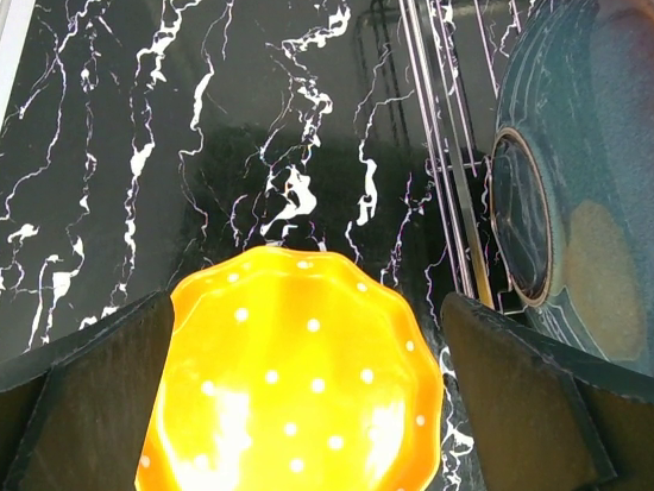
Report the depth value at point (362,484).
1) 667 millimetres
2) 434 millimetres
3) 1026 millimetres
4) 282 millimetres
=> 4
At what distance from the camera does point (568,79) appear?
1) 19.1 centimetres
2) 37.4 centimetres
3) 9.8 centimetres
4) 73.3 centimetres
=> 1
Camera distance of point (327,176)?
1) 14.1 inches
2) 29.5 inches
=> 1
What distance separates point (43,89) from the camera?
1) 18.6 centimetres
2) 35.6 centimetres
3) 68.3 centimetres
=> 2
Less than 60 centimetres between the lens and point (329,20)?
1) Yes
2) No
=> 1
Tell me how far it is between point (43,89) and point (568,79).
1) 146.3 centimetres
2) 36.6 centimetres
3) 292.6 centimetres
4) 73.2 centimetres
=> 2
